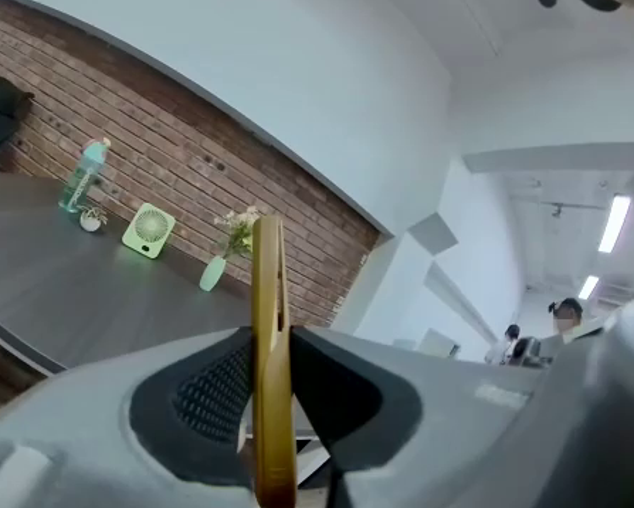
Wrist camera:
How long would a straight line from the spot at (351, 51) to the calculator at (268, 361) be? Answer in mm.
1491
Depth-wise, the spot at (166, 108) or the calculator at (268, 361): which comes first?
calculator at (268, 361)
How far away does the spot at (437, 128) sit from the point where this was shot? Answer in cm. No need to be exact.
142
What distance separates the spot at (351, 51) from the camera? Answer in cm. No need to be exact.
93
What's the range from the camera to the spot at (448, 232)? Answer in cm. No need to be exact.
132
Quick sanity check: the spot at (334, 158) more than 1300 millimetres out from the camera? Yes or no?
no
